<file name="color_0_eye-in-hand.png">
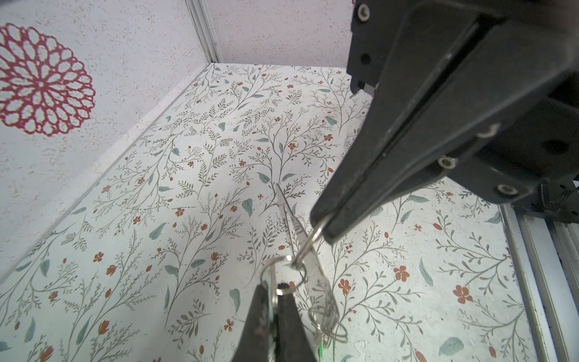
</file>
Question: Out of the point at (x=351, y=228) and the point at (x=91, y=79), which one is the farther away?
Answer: The point at (x=91, y=79).

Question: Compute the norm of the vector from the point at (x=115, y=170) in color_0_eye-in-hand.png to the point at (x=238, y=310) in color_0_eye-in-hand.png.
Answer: ~401 mm.

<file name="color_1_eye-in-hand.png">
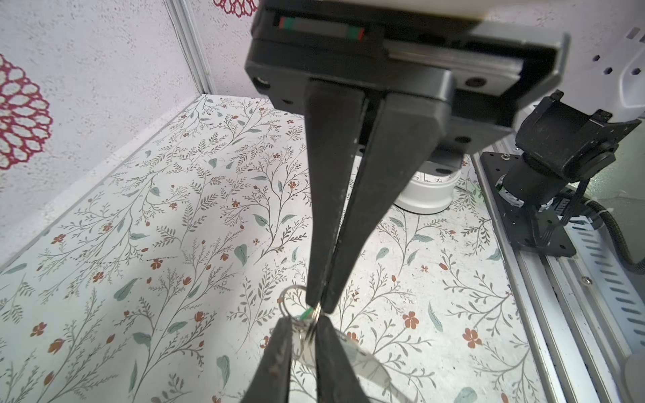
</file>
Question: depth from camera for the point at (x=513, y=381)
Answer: ~224 mm.

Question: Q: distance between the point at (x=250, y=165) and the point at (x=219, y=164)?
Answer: ~66 mm.

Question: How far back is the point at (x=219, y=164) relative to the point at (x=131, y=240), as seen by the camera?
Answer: ~107 mm.

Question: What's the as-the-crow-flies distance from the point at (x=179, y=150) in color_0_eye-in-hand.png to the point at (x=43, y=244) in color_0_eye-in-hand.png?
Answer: ~284 mm.

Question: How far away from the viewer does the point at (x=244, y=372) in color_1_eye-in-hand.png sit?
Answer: ~243 mm.

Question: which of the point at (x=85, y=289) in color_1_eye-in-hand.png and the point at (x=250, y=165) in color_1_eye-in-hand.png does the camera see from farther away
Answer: The point at (x=250, y=165) in color_1_eye-in-hand.png.

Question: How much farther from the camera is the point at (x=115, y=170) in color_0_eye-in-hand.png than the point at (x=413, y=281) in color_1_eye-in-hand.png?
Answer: 161 mm.

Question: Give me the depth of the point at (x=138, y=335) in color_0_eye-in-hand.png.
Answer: ~263 mm.

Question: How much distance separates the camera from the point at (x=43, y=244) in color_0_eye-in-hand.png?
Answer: ~368 mm.

